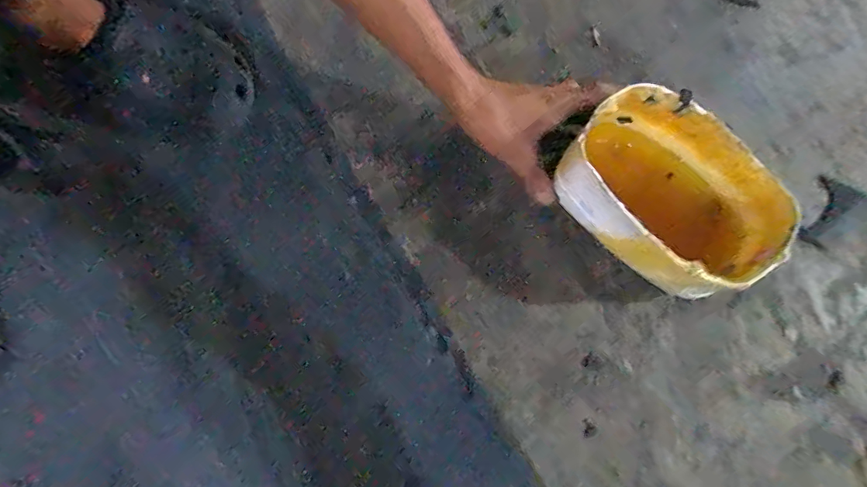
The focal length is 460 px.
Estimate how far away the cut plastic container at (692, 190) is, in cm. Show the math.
Opposite edges: (596, 107), (774, 269)
True span ≈ 22.7 cm
Span in pixels = √((774 − 596)² + (269 − 107)²) = 241 px
Depth = focal length × true span ÷ span in pixels = 460 × 22.7 ÷ 241 = 43.3 cm
